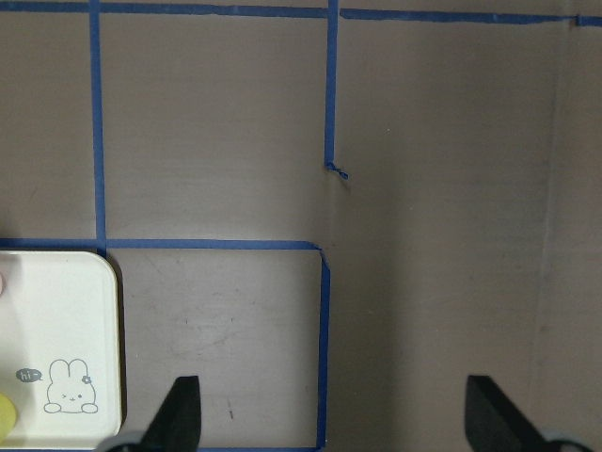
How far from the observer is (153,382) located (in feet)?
1.59

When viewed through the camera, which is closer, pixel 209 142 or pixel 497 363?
pixel 209 142

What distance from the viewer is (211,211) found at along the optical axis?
463mm

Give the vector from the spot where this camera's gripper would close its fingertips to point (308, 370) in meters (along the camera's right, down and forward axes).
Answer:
(-0.007, 0.102, 0.327)

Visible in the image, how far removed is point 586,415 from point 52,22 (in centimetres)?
72.3

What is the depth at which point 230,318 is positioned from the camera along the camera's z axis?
478 mm

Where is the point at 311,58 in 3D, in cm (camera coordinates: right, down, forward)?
(0.9, -17.3, 44.8)

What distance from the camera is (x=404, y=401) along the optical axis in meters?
0.49

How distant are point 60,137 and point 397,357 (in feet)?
1.41

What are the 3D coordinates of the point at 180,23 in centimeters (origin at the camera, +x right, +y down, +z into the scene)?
(-12.4, -20.7, 44.0)

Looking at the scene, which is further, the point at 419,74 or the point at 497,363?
the point at 497,363

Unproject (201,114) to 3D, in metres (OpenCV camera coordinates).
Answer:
(-0.105, -0.117, 0.451)

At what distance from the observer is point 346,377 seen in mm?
489

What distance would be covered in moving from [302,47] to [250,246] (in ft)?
0.70

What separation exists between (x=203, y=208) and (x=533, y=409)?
43.7 cm

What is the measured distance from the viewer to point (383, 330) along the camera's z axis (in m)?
0.48

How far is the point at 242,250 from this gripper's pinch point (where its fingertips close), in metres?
0.32

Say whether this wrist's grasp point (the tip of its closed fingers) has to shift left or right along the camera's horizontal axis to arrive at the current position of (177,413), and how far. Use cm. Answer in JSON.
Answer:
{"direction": "left", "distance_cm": 4.7}

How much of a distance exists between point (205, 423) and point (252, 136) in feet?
1.06

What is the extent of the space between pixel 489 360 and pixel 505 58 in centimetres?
32.7

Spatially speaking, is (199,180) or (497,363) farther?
(497,363)

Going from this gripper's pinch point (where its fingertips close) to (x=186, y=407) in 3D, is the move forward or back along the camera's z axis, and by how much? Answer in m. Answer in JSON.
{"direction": "back", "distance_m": 0.032}

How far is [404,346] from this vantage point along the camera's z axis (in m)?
0.49

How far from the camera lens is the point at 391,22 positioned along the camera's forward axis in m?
0.45

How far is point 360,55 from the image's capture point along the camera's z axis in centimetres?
44.9
